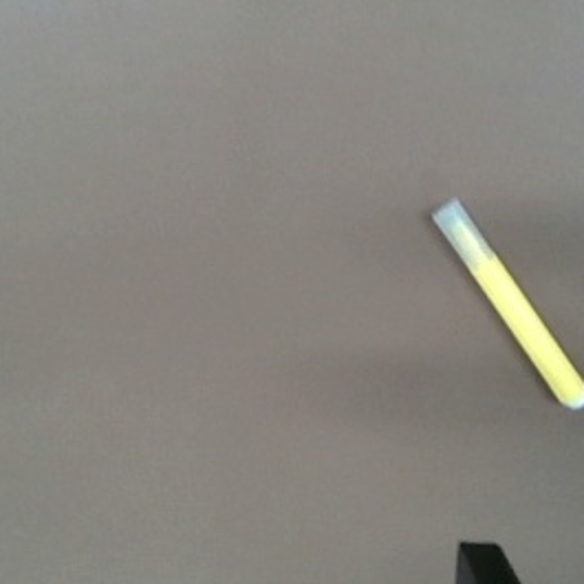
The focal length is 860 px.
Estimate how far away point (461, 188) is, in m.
0.439
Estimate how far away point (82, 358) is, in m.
0.463
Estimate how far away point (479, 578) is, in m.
0.133
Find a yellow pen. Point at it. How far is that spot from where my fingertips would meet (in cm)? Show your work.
Where the fingertips would meet: at (215, 563), depth ≈ 16.4 cm
Yellow pen: at (512, 305), depth ≈ 44.4 cm
Forward = object depth − fingertip depth = 44.4 − 16.4 = 28.0 cm
Right of the fingertips ≈ 13.6 cm
Down from the fingertips ≈ -3.2 cm
Straight-line distance = √(forward² + right² + down²) = √(28.0² + 13.6² + (-3.2)²) = 31.3 cm
